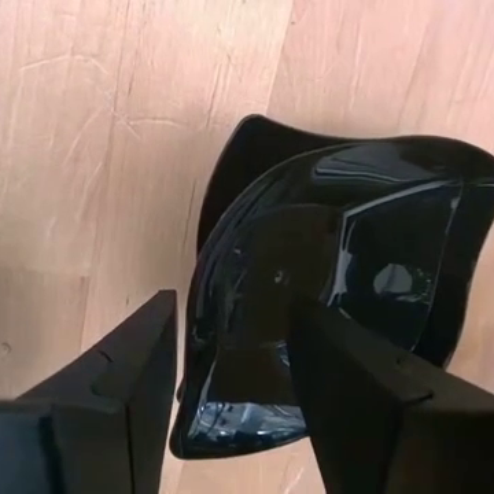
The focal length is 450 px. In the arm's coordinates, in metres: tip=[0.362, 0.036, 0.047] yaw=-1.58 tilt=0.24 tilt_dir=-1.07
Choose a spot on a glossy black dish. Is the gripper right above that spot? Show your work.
Glossy black dish: at (347, 220)
Going straight down, the gripper lands at: (225, 312)
Offset right in the image ≈ 0.037 m
Offset up in the image ≈ 0.021 m
Image right, in the arm's axes = (cos(yaw), sin(yaw)) = (cos(-1.58), sin(-1.58)) = (-0.009, -1.000)
Image up, in the arm's axes = (-sin(yaw), cos(yaw)) = (1.000, -0.009)
Move = offset right × image right + offset up × image up = 0.037 × (-0.009, -1.000) + 0.021 × (1.000, -0.009) = (0.021, -0.037) m
Goal = tip + move = (0.362, 0.036) + (0.021, -0.037) = (0.383, -0.001) m
Length of the move = √(0.021² + (-0.037)²) = 0.043 m
Lined up (within 0.02 m)? 0.043 ≥ 0.02, so no
